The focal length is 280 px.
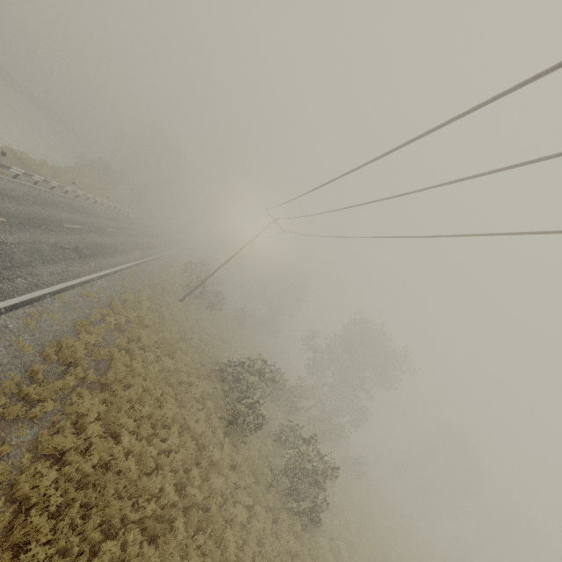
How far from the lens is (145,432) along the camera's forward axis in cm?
939

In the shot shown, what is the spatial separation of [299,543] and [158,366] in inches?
376

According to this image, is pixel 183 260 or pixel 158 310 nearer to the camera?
pixel 158 310

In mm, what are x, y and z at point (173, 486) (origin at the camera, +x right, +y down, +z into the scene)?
(-3472, 6618, 9070)

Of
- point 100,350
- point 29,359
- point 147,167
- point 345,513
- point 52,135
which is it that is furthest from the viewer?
point 147,167

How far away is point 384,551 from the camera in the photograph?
19.5m

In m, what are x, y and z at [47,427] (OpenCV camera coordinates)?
(-5.82, 3.65, 7.01)

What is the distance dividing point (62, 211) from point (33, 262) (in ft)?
30.6

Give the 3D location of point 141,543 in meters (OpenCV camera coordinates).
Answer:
(-3.41, 6.42, 6.89)

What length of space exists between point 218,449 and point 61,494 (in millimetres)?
7309

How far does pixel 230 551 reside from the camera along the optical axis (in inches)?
324

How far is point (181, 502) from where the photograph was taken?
856 centimetres

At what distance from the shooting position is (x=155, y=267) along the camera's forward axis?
29.1m

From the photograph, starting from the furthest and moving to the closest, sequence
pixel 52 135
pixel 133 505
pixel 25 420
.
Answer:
pixel 52 135
pixel 133 505
pixel 25 420

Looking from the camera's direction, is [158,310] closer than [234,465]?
No

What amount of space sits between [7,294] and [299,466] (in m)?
13.6

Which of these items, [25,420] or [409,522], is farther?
[409,522]

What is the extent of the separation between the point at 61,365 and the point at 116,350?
2495mm

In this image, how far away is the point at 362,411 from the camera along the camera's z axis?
30031mm

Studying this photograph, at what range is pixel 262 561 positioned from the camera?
30.8ft
